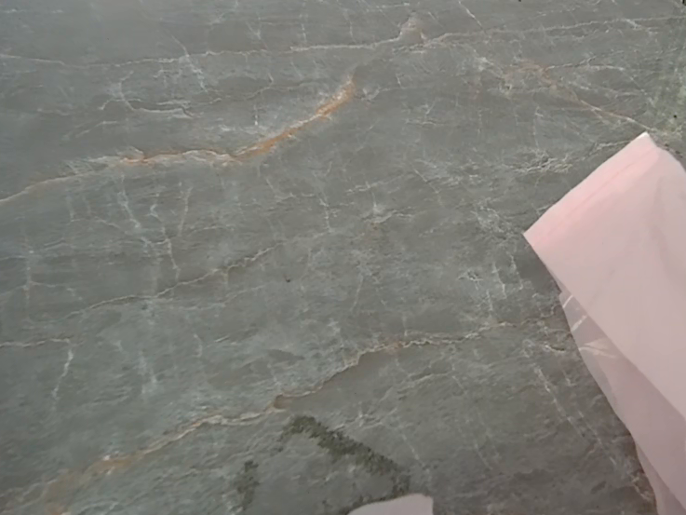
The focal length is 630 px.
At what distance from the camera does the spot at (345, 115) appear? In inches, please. 12.0
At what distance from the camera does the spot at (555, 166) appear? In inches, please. 10.7
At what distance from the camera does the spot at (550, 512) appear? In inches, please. 6.7
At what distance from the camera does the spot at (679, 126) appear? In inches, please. 11.5
